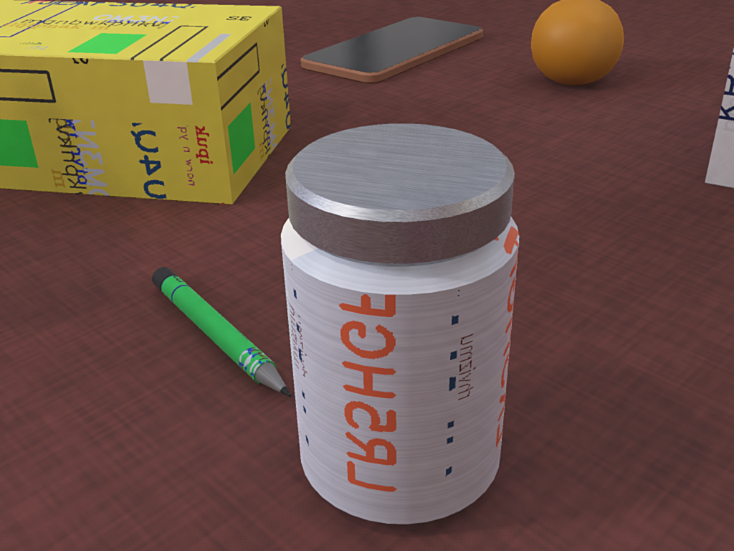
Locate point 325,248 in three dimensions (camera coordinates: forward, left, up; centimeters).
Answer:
(19.3, 1.0, 0.6)

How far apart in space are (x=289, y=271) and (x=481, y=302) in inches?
1.97

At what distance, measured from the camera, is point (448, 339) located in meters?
0.198

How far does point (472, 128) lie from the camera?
509 mm

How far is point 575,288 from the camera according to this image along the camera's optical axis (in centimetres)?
34.5

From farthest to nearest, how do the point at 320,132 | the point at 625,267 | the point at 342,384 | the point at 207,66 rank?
1. the point at 320,132
2. the point at 207,66
3. the point at 625,267
4. the point at 342,384

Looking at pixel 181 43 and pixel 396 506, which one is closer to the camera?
pixel 396 506

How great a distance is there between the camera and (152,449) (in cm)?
26.7

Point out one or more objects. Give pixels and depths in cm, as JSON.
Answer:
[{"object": "jar", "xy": [400, 316], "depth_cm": 19.2}, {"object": "phone", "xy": [391, 49], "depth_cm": 63.4}]

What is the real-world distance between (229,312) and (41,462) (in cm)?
9.9

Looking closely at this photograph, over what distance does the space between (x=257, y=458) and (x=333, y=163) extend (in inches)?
4.28

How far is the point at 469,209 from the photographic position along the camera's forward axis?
185mm

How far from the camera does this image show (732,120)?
409 millimetres

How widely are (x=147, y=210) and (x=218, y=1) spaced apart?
1.581 ft

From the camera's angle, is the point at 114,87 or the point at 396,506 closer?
the point at 396,506

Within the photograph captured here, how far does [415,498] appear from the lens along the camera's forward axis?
0.225 meters

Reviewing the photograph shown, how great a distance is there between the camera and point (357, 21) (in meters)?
0.745

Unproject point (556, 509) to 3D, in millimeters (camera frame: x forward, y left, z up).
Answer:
(241, -57, -70)
